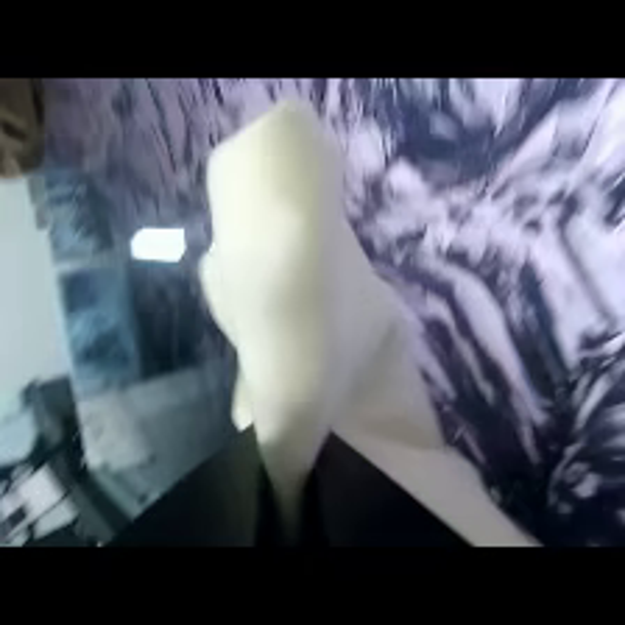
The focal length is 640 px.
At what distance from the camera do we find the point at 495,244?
0.271 meters

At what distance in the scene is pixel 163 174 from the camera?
533mm

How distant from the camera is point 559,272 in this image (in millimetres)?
249

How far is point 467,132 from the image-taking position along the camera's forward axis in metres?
0.264

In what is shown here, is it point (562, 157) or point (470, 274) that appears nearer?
point (562, 157)

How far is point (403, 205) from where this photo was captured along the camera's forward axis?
310mm

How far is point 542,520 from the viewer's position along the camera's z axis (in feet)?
0.984

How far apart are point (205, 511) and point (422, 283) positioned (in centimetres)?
23.8

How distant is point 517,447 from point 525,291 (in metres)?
0.078

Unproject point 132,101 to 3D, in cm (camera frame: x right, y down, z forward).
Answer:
(-11.9, -20.9, 54.5)

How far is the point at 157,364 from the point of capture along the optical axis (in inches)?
26.81

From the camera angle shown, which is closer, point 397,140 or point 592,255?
point 592,255

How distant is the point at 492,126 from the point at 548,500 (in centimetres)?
16.7

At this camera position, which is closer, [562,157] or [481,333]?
[562,157]

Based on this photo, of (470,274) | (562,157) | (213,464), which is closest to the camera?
(213,464)

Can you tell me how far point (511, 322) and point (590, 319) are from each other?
0.037m

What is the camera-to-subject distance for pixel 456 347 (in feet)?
1.026

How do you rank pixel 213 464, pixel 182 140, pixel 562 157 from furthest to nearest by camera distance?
pixel 182 140
pixel 562 157
pixel 213 464

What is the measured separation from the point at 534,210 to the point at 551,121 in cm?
3.4

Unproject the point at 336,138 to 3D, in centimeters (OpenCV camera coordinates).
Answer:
(3.4, -11.0, 33.6)

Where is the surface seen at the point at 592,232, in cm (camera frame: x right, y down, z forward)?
(11.6, -4.1, 23.2)

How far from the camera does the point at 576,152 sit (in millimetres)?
226

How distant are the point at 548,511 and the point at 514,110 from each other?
0.178 meters
